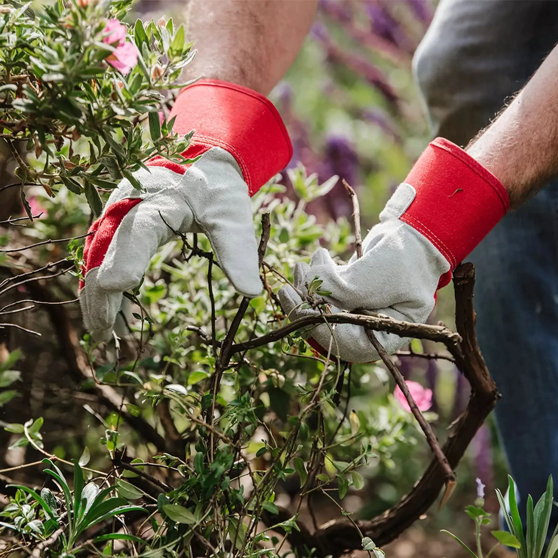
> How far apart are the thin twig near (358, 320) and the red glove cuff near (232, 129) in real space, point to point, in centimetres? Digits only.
21.1
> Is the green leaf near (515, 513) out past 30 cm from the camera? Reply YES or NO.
YES
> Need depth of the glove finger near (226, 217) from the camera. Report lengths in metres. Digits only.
0.725
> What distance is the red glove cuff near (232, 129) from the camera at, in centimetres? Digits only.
77.4
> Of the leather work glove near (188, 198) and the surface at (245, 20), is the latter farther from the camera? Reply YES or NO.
YES
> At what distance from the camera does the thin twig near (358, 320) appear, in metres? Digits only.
0.679
